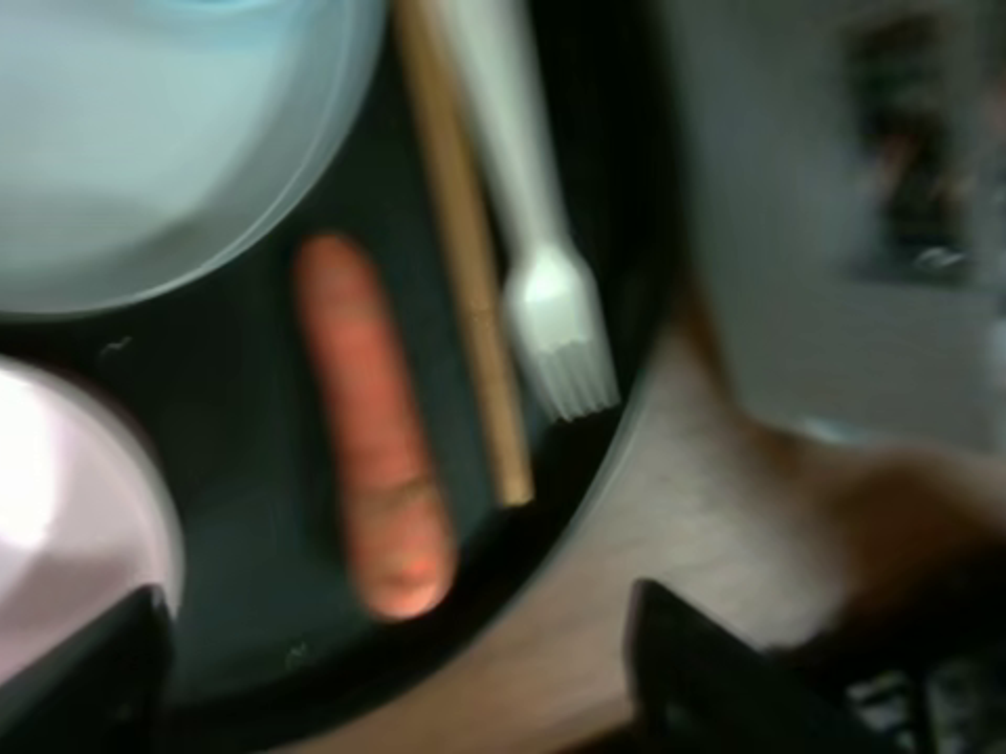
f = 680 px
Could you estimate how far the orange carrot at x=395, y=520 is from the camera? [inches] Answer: roughly 8.4 inches
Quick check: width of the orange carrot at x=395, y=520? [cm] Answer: roughly 2.8 centimetres
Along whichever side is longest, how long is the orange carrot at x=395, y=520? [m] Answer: roughly 0.123 metres
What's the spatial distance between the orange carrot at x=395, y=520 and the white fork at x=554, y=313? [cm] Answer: roughly 8.7 centimetres
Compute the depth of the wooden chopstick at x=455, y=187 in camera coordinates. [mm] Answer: roughly 218 millimetres
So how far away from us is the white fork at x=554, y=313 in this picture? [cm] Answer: roughly 23.0 centimetres
